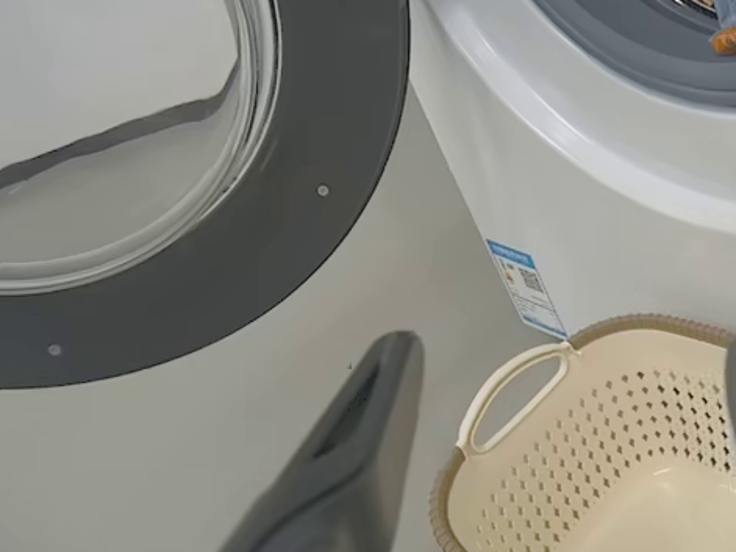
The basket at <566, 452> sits 22.0 inches from the camera.
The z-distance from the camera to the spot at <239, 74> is 19.4 inches.
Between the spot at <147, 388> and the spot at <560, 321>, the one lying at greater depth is the spot at <147, 388>.
